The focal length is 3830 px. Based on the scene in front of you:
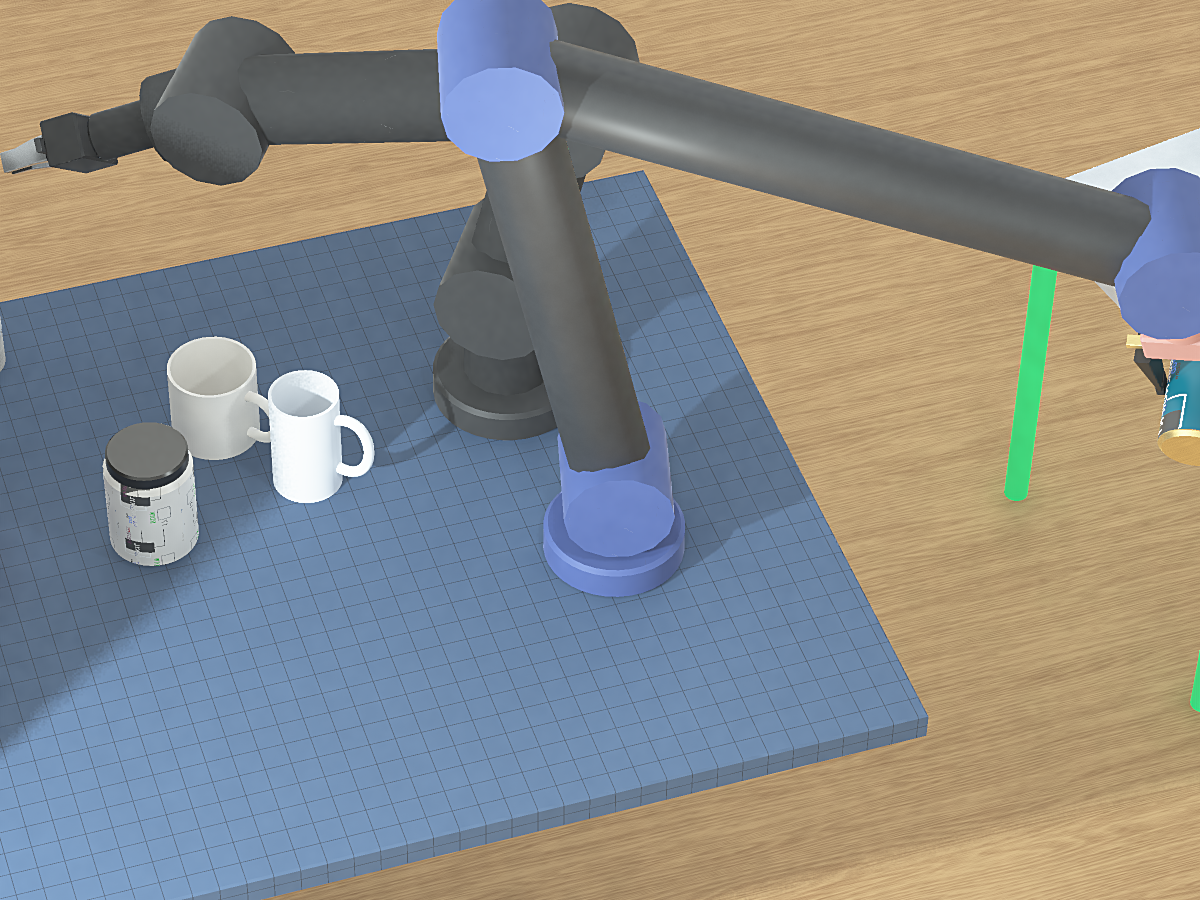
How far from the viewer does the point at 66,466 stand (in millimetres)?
3628

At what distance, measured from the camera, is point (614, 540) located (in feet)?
11.41

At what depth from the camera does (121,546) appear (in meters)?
3.52

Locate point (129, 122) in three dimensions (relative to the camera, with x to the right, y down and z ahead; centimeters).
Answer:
(-44.4, -30.9, 361.4)

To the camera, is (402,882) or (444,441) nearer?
(444,441)

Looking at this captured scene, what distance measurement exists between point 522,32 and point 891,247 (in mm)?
1800

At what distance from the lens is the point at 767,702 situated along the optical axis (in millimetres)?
3429

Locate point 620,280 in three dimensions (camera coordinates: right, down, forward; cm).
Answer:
(2.0, -16.9, 382.7)

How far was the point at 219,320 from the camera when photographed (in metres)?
3.78

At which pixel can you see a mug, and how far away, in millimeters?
(310, 437), 3539 millimeters

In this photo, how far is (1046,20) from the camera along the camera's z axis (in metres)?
5.20

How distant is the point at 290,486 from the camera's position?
3.59 m

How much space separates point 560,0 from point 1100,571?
123.9 centimetres

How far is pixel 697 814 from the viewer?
4.20 m

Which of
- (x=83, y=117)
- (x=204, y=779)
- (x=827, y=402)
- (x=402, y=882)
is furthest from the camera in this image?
(x=827, y=402)

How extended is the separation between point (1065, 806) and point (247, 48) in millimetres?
1300

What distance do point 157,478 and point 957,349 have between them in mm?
1537

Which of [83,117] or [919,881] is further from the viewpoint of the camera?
[919,881]
